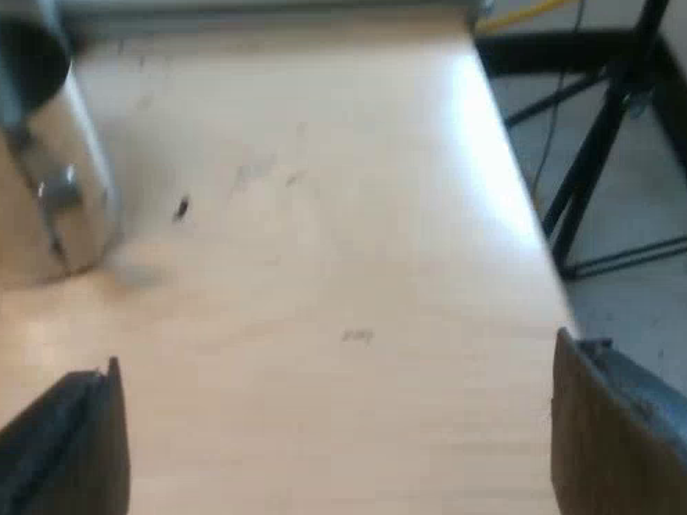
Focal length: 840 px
- Which is more close to camera, the spot at pixel column 482, row 107 or the spot at pixel column 607, row 424? Reply in plain English.
- Between the spot at pixel column 482, row 107 and the spot at pixel column 607, row 424, the one more in the foreground is the spot at pixel column 607, row 424.
- Now find how far the worktop at column 323, row 219 is from the spot at pixel column 179, row 208. Reply in plain English.
- The vector from the spot at pixel column 179, row 208 to the worktop at column 323, row 219 has a length of 68 millimetres.
- Please report the distance between the lens and the spot at pixel column 21, row 288. Reply in plain English.
- The camera's distance to the spot at pixel column 21, row 288 comes out to 362 millimetres.
- Please tell me the depth of the worktop at column 323, row 219 as seen from the camera. Reply in plain English.
- The estimated depth of the worktop at column 323, row 219 from the camera is 394 millimetres.
- How much is the distance from the spot at pixel column 226, row 97 to the spot at pixel column 21, row 288? Reply in plain English.
- The vector from the spot at pixel column 226, row 97 to the spot at pixel column 21, row 288 has a length of 150 millimetres.
- I need to know which of the spot at pixel column 226, row 97 and the spot at pixel column 637, row 288 is farther from the camera. Reply in plain English.
- Of the spot at pixel column 226, row 97 and the spot at pixel column 637, row 288, the camera is farther from the spot at pixel column 637, row 288.
